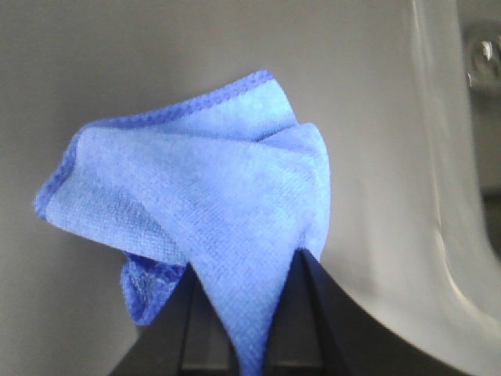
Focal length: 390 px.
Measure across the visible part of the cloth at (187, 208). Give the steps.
Actual size ~ 11.6 cm
Edge pixels: (132, 317), (256, 73)
Size in pixels = sqrt((256 - 132)**2 + (317 - 73)**2) = 274 px
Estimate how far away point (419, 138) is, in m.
0.195
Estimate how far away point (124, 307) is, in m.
0.177
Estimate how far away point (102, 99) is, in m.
0.182
